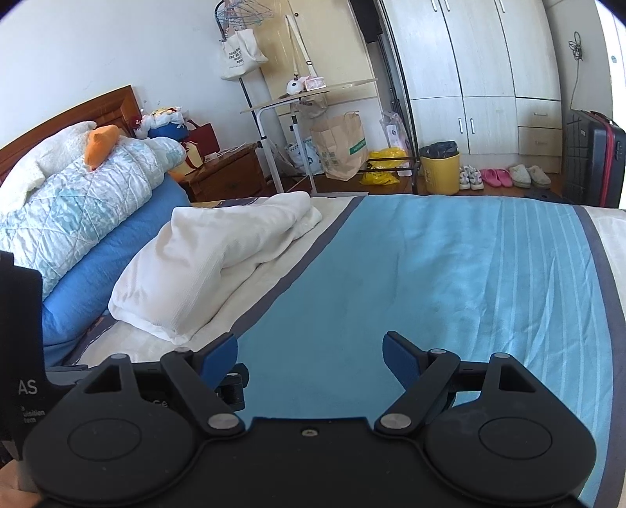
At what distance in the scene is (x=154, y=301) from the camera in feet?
1.503

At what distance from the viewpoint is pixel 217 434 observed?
51 millimetres

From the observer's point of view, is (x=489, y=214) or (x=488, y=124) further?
(x=488, y=124)

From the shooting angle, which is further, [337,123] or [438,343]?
[337,123]

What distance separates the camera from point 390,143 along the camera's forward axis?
169.6cm

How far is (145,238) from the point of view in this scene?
2.124ft

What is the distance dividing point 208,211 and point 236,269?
19.9 cm

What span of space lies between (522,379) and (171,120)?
134.8cm

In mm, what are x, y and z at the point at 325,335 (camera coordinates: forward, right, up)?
(353, 21, -77)

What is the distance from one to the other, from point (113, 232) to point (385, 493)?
733 millimetres

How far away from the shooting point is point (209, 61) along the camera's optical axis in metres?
1.358

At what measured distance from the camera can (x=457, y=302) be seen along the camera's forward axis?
0.322 metres

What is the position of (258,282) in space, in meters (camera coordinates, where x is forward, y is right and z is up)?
(0.493, -0.084, -0.018)

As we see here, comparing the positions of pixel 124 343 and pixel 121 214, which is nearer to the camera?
pixel 124 343

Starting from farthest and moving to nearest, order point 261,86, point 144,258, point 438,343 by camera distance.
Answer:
point 261,86 > point 144,258 > point 438,343

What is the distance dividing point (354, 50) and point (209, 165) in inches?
46.27

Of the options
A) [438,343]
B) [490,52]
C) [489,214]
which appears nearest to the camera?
[438,343]

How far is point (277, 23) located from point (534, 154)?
1884 millimetres

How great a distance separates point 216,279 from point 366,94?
1645 millimetres

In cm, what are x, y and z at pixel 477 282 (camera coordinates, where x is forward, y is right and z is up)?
(33.6, 22.2, -1.4)

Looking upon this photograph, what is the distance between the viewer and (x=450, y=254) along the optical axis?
40.0 cm

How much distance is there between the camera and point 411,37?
1.149 metres

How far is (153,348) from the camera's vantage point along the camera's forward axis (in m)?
0.431
